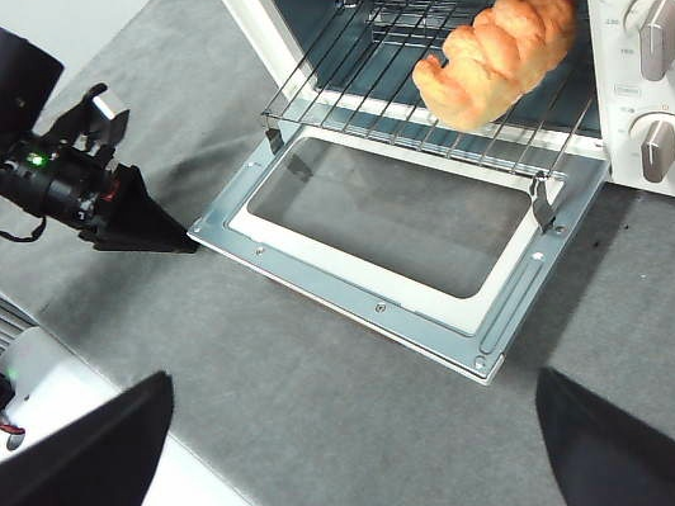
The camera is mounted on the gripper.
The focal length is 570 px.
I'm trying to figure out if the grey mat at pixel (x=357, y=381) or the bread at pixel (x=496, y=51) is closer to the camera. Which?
The closer one is the bread.
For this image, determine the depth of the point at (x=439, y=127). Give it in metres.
Depth: 0.438 m.
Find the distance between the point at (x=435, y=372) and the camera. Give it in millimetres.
About 374 mm from the camera.
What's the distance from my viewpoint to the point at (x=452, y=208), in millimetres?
Around 442 mm.
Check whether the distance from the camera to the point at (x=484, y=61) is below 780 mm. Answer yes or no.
yes
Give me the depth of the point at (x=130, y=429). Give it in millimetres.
The depth is 103 mm.
